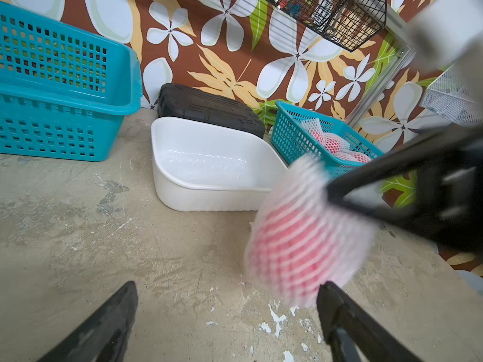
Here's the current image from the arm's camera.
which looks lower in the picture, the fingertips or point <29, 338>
point <29, 338>
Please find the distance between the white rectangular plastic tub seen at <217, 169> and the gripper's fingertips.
323 mm
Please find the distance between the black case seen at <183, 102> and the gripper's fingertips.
383 mm
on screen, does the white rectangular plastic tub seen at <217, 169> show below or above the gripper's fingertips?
above
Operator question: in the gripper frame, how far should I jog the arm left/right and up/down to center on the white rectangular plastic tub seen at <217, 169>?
left: 24 mm, then down: 81 mm
